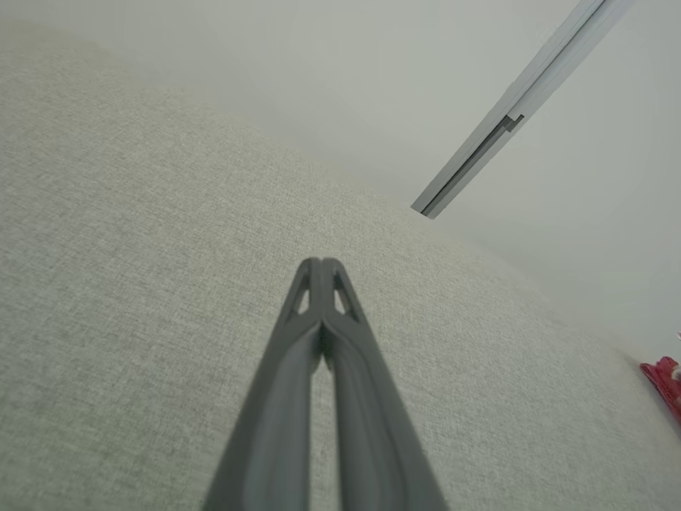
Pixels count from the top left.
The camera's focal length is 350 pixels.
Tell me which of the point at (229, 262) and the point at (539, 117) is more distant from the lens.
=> The point at (539, 117)
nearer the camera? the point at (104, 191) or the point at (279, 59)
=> The point at (104, 191)
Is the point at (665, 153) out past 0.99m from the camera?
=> No
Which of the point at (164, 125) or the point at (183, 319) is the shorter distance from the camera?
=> The point at (183, 319)
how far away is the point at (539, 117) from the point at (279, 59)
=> 0.485m
